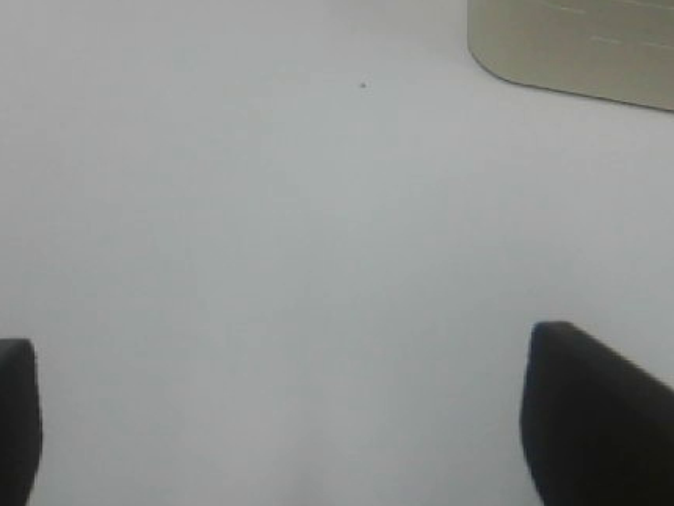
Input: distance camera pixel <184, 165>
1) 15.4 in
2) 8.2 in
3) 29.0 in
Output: 1) 15.4 in
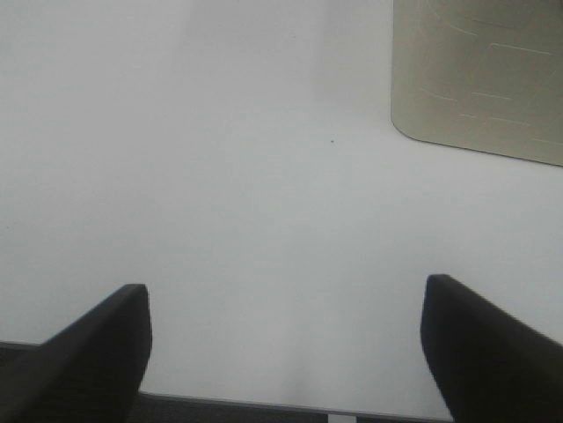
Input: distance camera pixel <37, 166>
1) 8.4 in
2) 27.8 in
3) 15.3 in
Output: 3) 15.3 in
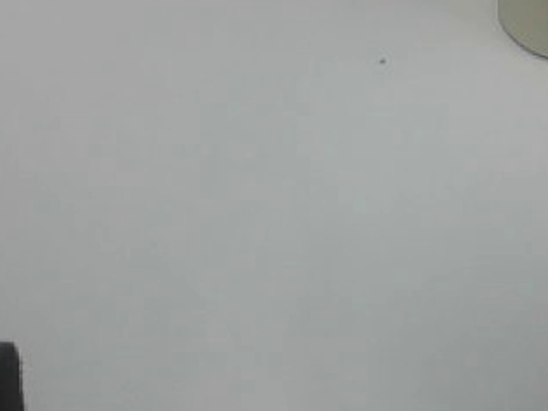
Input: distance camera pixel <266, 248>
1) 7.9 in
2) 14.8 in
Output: 2) 14.8 in
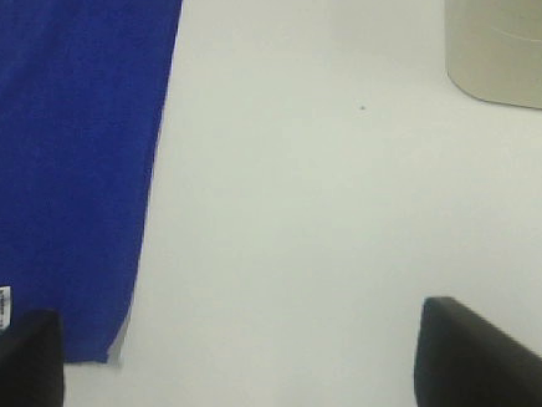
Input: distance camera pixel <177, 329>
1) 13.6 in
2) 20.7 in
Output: 1) 13.6 in
